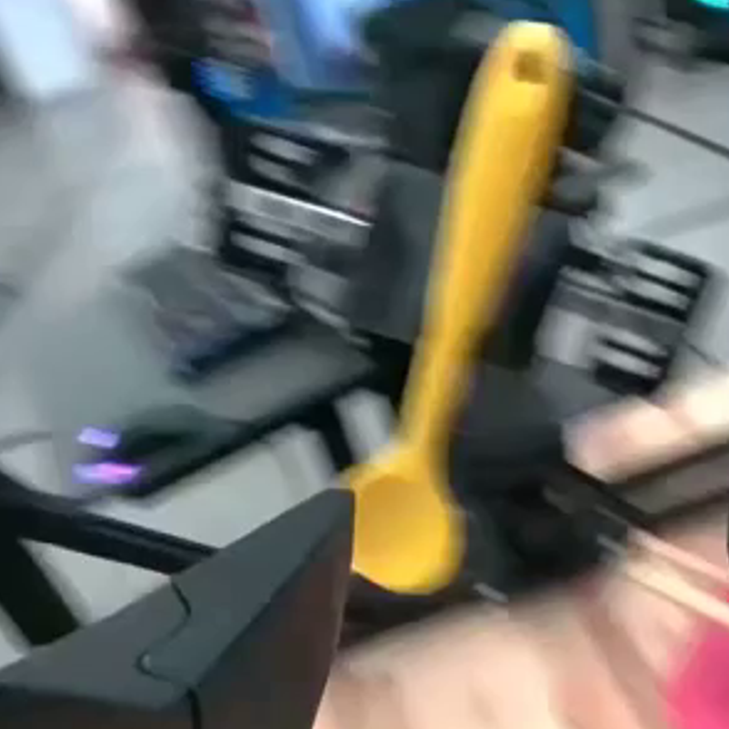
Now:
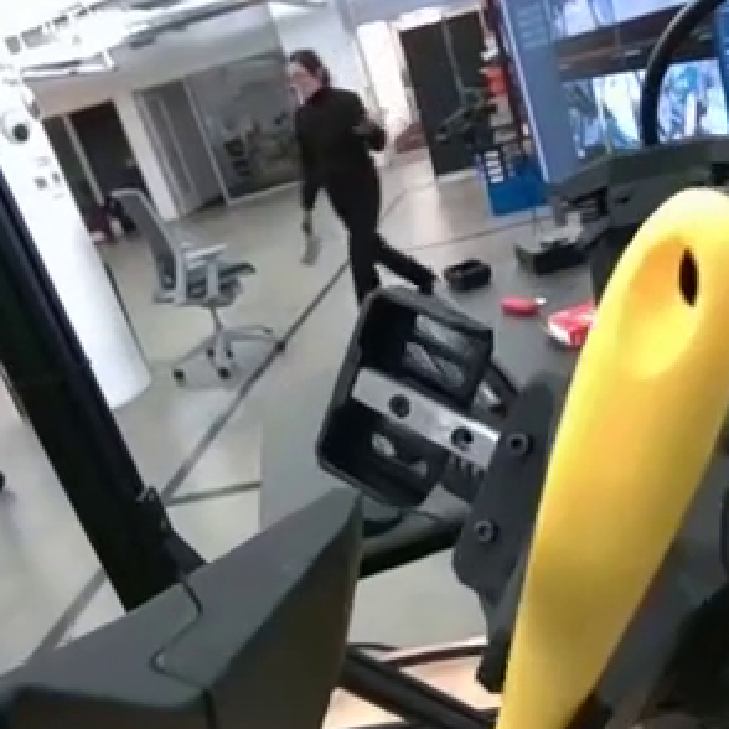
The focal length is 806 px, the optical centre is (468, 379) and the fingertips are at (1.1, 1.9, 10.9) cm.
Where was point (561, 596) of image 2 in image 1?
[469, 316]
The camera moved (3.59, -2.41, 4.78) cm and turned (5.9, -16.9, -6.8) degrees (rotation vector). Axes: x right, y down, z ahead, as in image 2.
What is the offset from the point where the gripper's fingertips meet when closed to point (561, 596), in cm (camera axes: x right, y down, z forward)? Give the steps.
Same point in image 1: (469, 316)
Lens distortion: small
Without the rotation = (469, 316) rotated by (-5.9, 16.9, 6.8) degrees = (716, 414)
Shift in y = 414 - 596 = -182 px
Pixels from centre = 414 - 379 = 35 px
Depth = (focal length × move down - pixels from centre × move ahead) / shift = (806 × (-2.41) - 35 × 4.78) / (-182) = (-1942.46 - 167.3) / (-182) = -2109.76 / (-182) = 11.6 cm
Right of the camera = (x - centre x) × depth / focal length = (561 - 468) × 11.6 / 806 = 1.3 cm
Down from the camera = (y - centre y) × depth / focal length = (596 - 379) × 11.6 / 806 = 3.1 cm
Offset = (right, down, depth) - fingertips = (1.3, 3.1, 11.6) - (1.1, 1.9, 10.9) = (0.2, 1.2, 0.7) cm
Between the fingers? maybe
